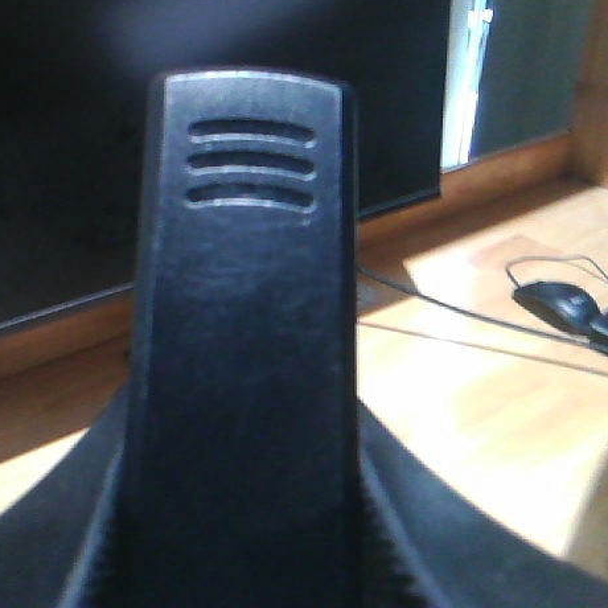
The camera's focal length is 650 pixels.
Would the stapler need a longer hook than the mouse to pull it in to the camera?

No

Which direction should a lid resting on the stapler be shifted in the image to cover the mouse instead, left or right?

Right

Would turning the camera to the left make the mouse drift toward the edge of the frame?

Yes

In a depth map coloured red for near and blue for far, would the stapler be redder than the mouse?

Yes

